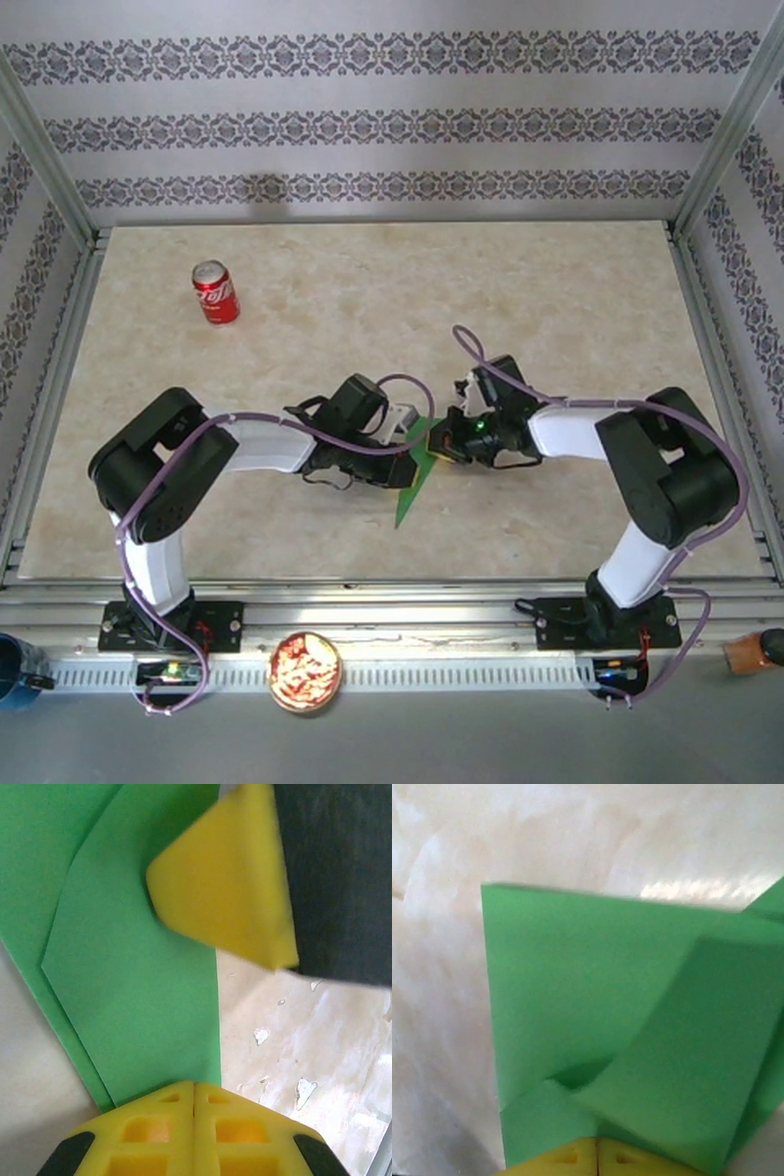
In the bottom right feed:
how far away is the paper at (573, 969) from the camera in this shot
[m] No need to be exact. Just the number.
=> 0.08
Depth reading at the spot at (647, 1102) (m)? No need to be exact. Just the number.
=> 0.08
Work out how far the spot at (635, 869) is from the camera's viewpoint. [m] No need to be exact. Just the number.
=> 0.07
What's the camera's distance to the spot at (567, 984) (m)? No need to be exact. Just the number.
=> 0.08
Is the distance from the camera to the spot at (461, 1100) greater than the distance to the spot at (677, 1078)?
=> Yes.
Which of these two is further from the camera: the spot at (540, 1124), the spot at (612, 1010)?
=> spot at (540, 1124)
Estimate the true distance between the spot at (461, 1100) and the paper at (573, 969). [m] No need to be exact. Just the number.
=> 0.08
